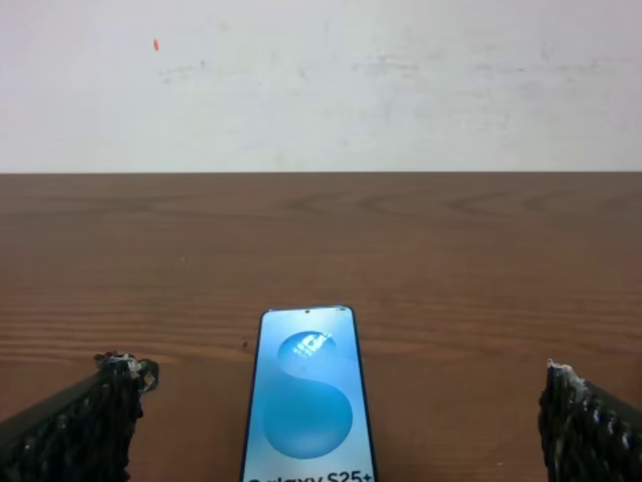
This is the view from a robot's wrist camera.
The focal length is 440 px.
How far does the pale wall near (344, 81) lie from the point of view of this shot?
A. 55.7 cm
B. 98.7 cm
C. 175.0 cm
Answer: A. 55.7 cm
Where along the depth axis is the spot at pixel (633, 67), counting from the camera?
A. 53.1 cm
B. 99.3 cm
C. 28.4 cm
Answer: A. 53.1 cm
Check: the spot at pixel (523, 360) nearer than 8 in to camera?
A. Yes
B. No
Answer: B. No
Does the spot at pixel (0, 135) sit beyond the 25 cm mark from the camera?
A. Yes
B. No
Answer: A. Yes
